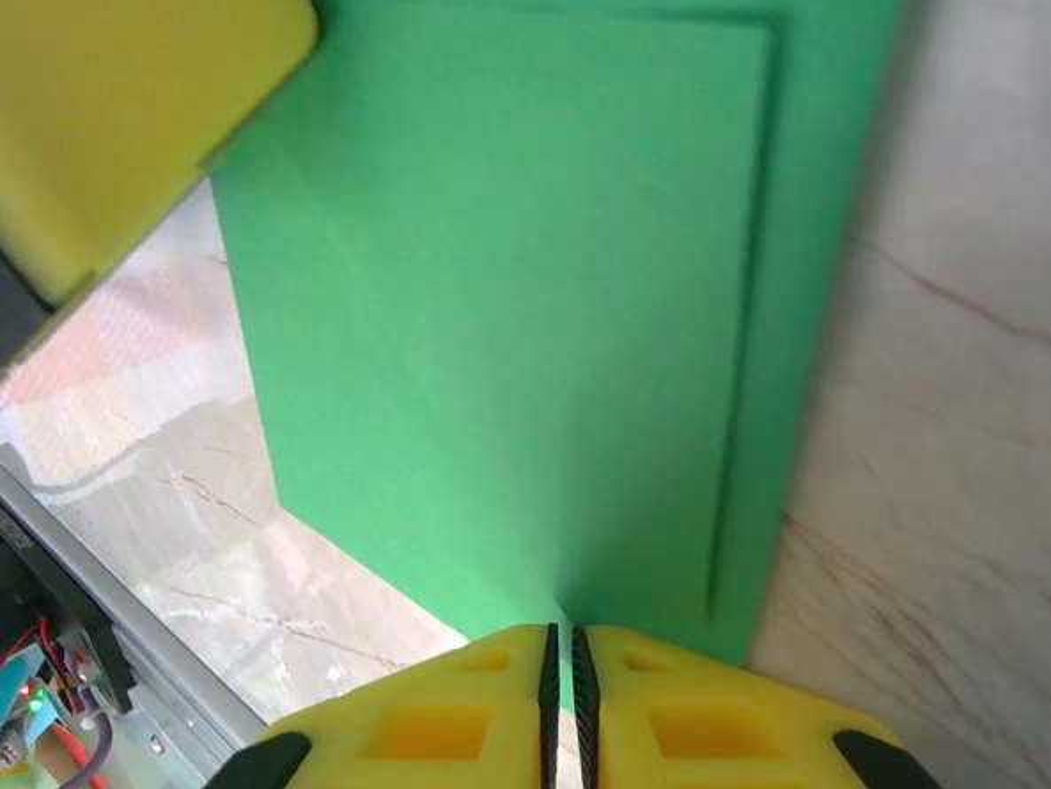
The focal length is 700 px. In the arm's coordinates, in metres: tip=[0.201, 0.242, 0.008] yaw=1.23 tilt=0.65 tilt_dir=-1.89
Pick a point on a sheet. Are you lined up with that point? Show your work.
Sheet: pixel (532, 305)
Spot straight below the gripper: (577, 651)
Gap right in the image ≈ -0.005 m
Gap up in the image ≈ 0.049 m
Image right, in the arm's axes = (cos(yaw), sin(yaw)) = (cos(1.23), sin(1.23)) = (0.334, 0.942)
Image up, in the arm's axes = (-sin(yaw), cos(yaw)) = (-0.942, 0.334)
Move = gap right · image right + gap up · image up = -0.005 · (0.334, 0.942) + 0.049 · (-0.942, 0.334) = (-0.048, 0.012) m
Target = tip + move = (0.201, 0.242) + (-0.048, 0.012) = (0.153, 0.254) m
Length of the move = √((-0.048)² + 0.012²) = 0.049 m
Lined up (within 0.02 m)? 0.049 ≥ 0.02, so no
